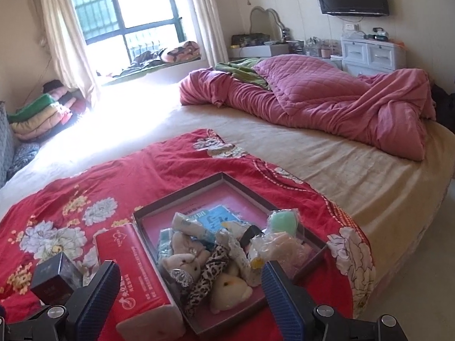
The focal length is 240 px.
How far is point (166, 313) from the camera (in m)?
0.24
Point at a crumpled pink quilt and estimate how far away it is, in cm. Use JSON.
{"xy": [331, 105], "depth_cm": 64.6}
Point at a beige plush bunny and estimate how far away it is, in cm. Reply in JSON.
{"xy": [186, 263], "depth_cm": 29.7}
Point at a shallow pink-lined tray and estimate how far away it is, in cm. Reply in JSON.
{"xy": [236, 189], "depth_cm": 50.7}
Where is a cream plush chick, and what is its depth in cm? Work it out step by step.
Position in the image: (230, 289)
Opposite edges: (209, 301), (244, 280)
Apparent size = √((244 - 209)² + (301 - 280)²) = 41 px
Physical size ≈ 5.2 cm
Distance from the camera = focal length · physical size / apparent size = 240 · 5.2 / 41 = 30.4 cm
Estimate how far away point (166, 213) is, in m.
0.49
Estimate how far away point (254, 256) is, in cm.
30.3
